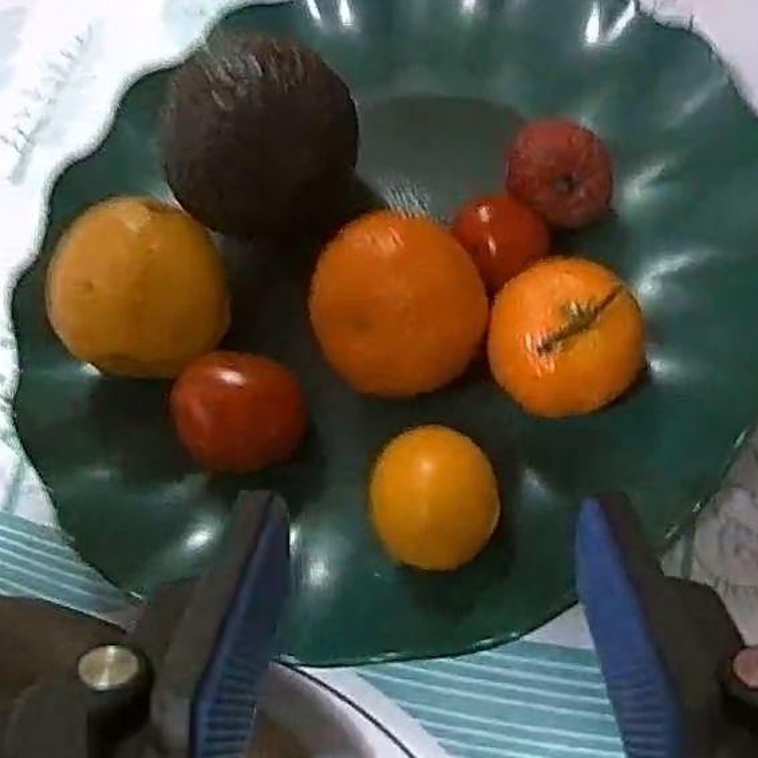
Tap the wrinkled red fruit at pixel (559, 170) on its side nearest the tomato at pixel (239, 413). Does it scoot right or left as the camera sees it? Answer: Right.
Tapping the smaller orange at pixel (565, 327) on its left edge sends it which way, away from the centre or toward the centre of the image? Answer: Away from the centre.
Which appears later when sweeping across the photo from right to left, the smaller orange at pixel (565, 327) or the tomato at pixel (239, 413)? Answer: The tomato.
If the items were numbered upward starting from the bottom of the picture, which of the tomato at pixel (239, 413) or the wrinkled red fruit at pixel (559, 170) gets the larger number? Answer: The wrinkled red fruit.
